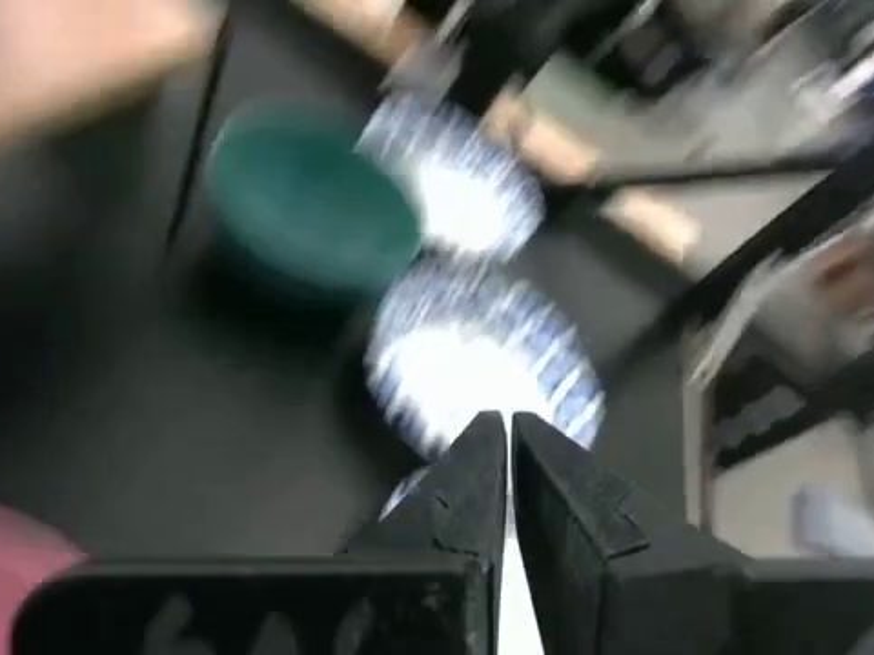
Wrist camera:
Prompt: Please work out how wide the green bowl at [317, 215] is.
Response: 14.1 centimetres

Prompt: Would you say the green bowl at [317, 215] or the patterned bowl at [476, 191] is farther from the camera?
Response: The patterned bowl

